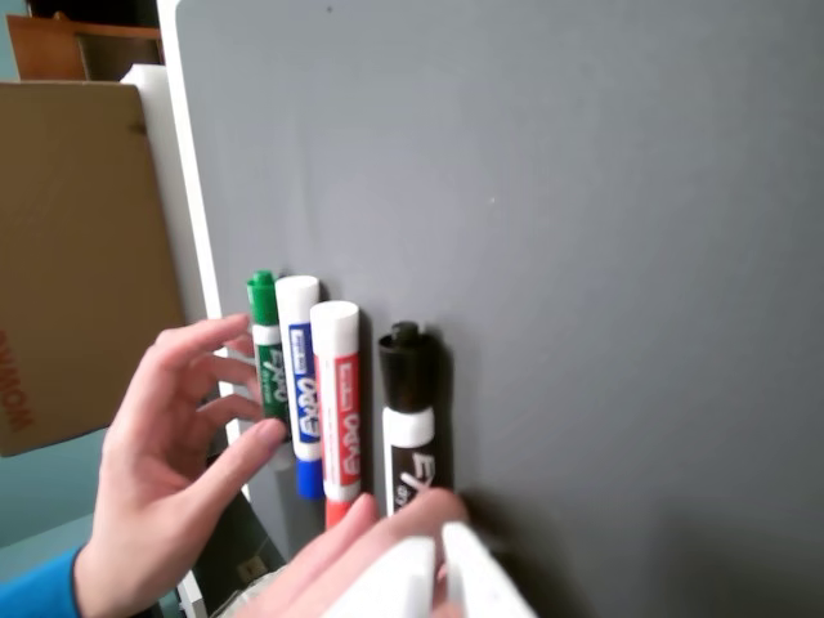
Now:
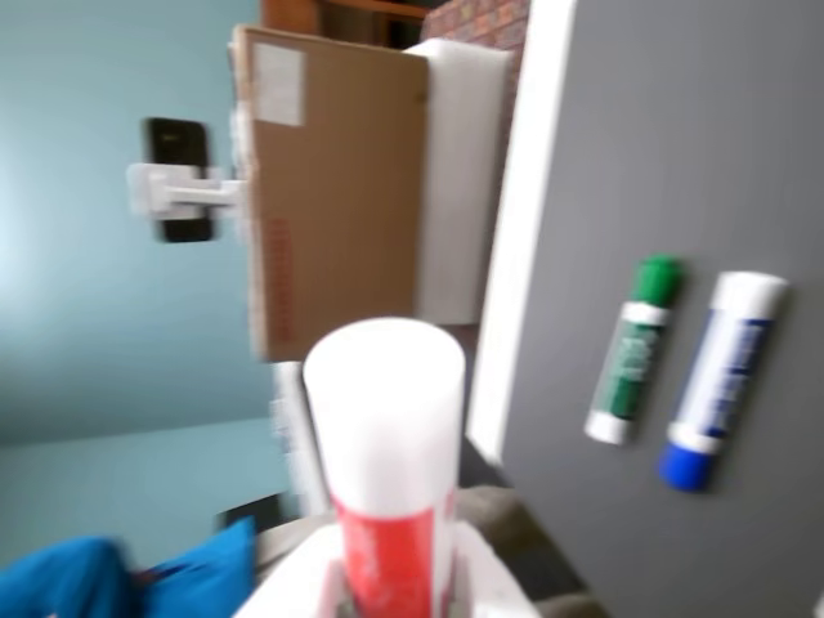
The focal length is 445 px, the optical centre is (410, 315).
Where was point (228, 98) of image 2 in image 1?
out of view
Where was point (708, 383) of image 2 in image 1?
[292, 392]
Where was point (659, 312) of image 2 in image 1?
[272, 330]
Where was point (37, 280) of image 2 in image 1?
out of view
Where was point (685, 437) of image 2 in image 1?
[297, 447]
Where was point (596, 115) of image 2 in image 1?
[209, 135]
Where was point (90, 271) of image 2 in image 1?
out of view
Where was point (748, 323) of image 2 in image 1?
[294, 328]
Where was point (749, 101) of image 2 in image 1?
[268, 108]
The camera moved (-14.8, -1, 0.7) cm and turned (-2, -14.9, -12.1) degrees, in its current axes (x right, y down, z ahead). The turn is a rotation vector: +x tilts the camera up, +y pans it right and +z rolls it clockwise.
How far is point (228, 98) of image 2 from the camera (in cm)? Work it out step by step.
Match in image 1: out of view, so can't triangulate
Estimated depth ≈ 218.7 cm
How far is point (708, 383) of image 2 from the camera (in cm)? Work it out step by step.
Match in image 1: (292, 392)
Lens distortion: small
Without the rotation = (292, 392) rotated by (2, 14.9, 12.1) degrees = (399, 360)
Parallax in x = 399 − 708 = -309 px
Pixels from centre = 399 − 410 = -11 px
Depth = (focal length × move right − pixels from centre × move ahead) ÷ parallax = (445 × (-14.8) − (-11) × 0.7) ÷ (-309) = (-6586 − (-7.7)) ÷ (-309) = -6578.3 ÷ (-309) = 21.3 cm
